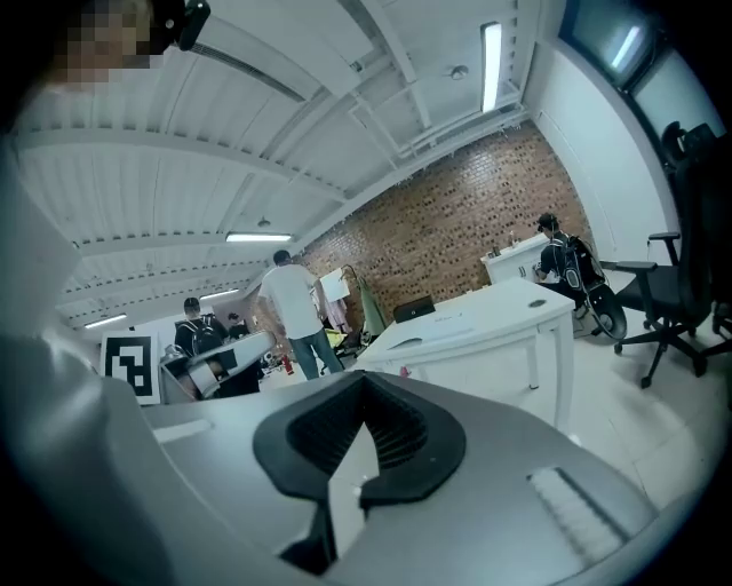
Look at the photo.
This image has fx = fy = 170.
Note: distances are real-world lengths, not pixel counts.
Kindly provide the distance between point [348, 260] and point [301, 337].
1.90 m
Give me the depth of point [339, 159].
2.14 m
Check which of point [424, 193] and point [474, 198] is farther from the camera.
point [424, 193]
Between point [474, 198] and point [386, 325], how far is it?
2.34 m
How far is point [339, 159] from point [427, 206]?
1.47 m
Estimate how far from the lens point [427, 206] is.
2.40 m
What is the distance between the camera and point [348, 260]?
3.23 m
